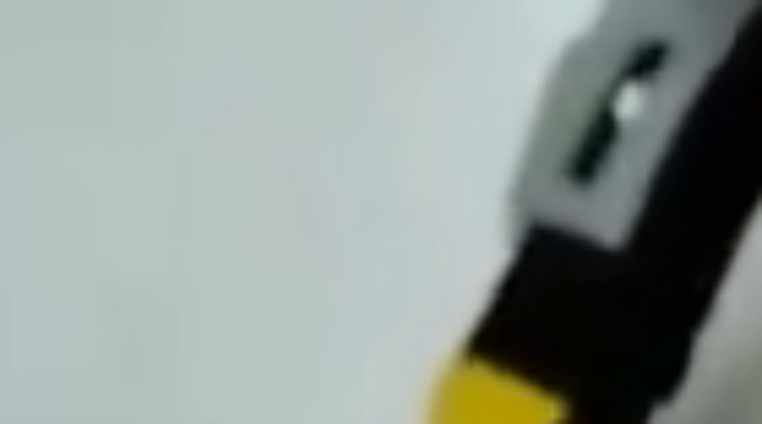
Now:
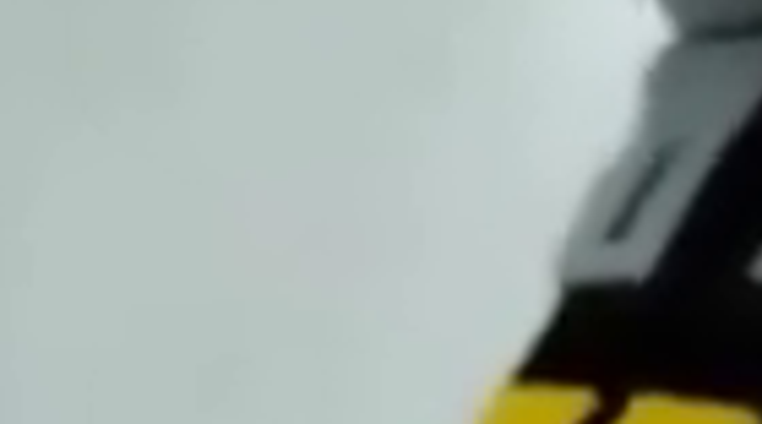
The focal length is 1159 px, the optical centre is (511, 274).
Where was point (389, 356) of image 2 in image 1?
[419, 287]
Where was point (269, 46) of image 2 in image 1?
out of view
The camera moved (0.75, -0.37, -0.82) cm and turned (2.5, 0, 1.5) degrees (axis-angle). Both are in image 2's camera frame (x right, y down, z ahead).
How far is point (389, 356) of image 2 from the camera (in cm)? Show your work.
In image 1: (419, 287)
Lens distortion: small
Corrected for the turn = (419, 287) rotated by (-2.5, 0, -1.5) degrees = (420, 340)
Shift in x = 420 − 389 = 31 px
Pixels from centre = 420 − 511 = -91 px
Depth = (focal length × move right − pixels from centre × move ahead) ÷ shift = (1159 × 0.75 − (-91) × (-0.82)) ÷ 31 = (869.25 − 74.62) ÷ 31 = 794.63 ÷ 31 = 25.6 cm
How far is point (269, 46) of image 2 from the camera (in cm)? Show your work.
In image 1: out of view, so can't triangulate
Estimated depth ≈ 36.3 cm
